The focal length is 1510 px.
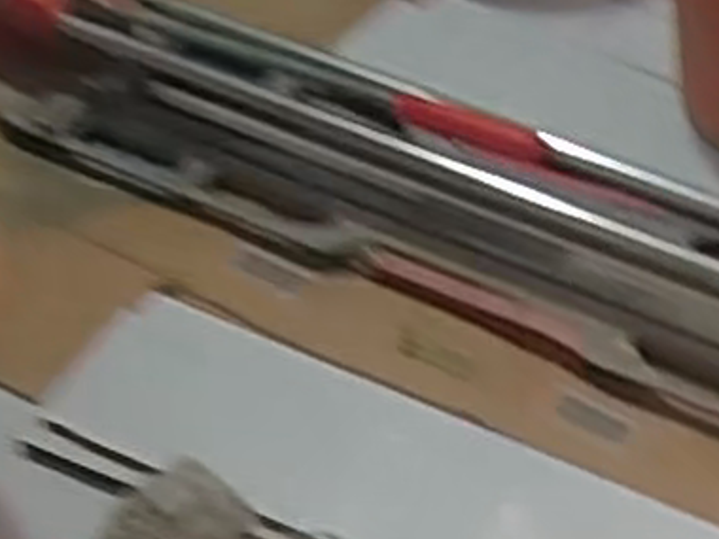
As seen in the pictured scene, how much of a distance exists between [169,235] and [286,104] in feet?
0.383

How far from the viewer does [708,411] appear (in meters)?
0.870

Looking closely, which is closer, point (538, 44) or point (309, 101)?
point (309, 101)

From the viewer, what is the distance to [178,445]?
2.769 ft

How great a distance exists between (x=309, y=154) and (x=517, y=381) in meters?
0.222

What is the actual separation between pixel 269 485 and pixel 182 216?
0.246 meters

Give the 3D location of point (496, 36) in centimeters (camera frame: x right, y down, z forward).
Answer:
(10.2, -17.4, 112.1)

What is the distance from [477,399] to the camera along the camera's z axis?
2.913 ft

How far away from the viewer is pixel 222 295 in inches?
37.84

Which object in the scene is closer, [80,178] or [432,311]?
[432,311]

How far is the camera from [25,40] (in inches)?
41.62

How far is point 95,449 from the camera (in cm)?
86.9

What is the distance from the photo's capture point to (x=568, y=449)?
33.89 inches

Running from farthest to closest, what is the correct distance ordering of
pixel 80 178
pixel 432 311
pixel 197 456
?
pixel 80 178
pixel 432 311
pixel 197 456

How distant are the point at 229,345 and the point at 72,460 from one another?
0.111 metres

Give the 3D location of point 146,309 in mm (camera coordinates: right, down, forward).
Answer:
(-128, 24, 941)

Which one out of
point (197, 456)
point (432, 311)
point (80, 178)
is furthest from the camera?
point (80, 178)

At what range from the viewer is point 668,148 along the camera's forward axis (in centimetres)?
109.8

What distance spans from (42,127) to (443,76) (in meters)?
0.289

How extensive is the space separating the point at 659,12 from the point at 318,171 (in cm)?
30.7

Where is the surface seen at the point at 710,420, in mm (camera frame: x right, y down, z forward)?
(205, 89, 868)

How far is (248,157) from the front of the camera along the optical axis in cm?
102.2

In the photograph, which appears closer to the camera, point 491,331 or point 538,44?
point 491,331
